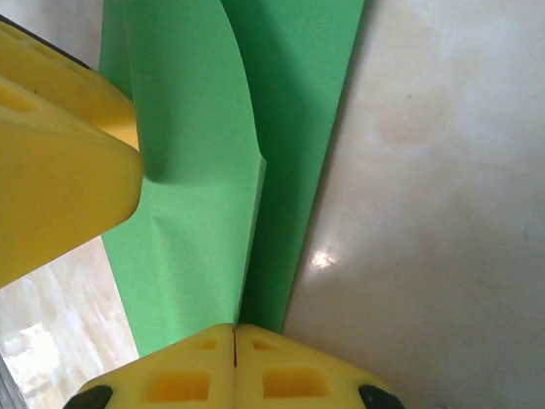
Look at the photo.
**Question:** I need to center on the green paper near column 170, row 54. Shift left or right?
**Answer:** For the green paper near column 170, row 54, it's left.

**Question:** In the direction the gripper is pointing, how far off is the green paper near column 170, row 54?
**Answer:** 32 mm from the fingertips.

